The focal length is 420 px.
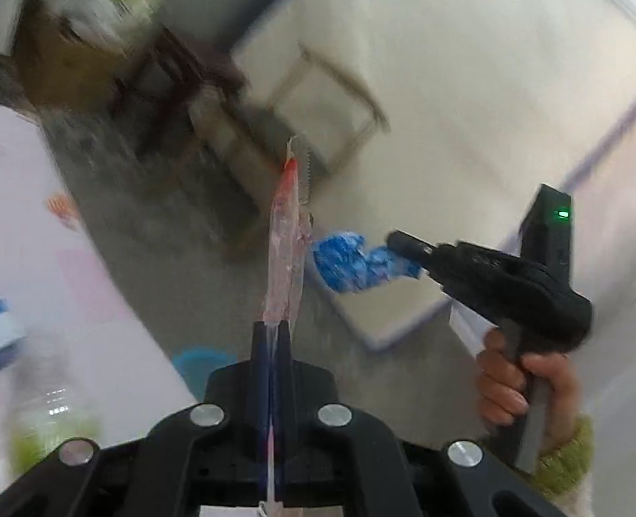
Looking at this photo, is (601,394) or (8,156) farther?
(601,394)

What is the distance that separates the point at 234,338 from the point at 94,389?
0.914 metres

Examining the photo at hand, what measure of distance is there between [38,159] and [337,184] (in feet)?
4.406

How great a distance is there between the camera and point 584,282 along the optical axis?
2.349 m

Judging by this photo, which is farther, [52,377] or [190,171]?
[190,171]

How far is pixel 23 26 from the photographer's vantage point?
1137mm

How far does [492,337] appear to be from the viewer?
29.4 centimetres

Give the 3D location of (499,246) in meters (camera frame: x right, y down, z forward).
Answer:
(0.699, -0.036, 1.492)

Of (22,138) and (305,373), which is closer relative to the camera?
(305,373)

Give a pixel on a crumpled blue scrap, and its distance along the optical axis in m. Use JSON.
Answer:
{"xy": [351, 262], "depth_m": 0.313}

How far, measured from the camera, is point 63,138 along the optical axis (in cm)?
118.8

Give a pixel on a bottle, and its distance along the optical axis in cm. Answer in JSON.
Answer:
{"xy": [52, 403], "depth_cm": 26.4}

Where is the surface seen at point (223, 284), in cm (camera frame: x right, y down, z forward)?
(-30.6, 8.8, 133.5)

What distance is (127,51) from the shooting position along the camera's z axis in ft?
4.520

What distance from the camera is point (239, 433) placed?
7.9cm

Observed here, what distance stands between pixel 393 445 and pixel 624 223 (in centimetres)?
290.4

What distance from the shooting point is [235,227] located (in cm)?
163.1

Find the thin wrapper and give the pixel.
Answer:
[288, 234]

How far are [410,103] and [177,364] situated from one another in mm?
1317

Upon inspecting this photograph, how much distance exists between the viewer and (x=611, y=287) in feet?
7.433
